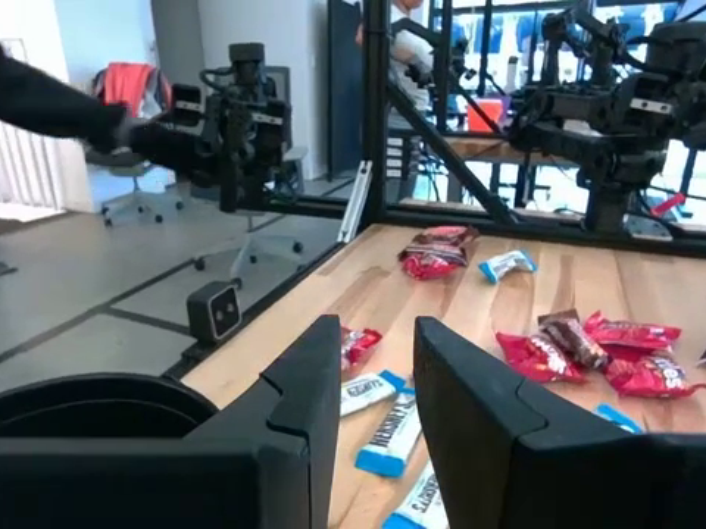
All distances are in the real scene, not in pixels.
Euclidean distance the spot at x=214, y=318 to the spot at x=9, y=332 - 231cm.
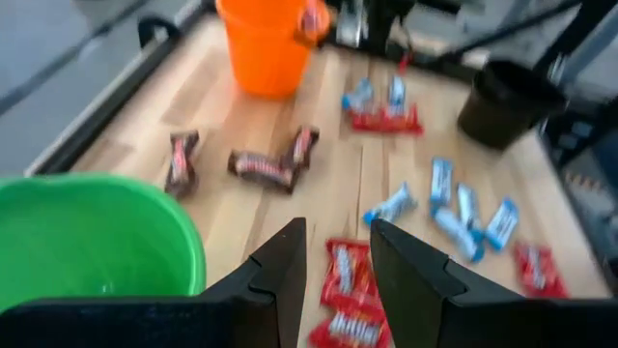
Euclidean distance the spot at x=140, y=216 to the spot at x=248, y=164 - 17cm.
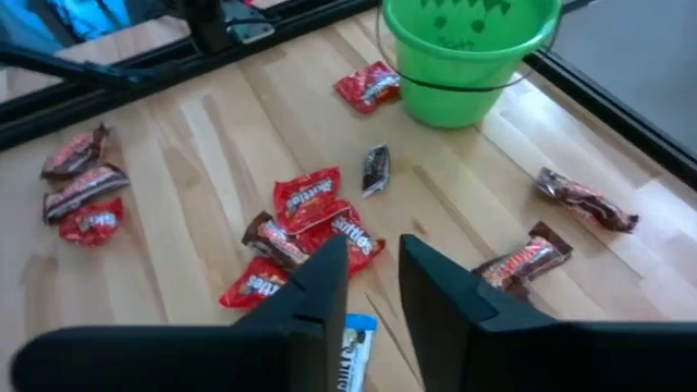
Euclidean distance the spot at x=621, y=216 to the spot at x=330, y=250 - 36cm.
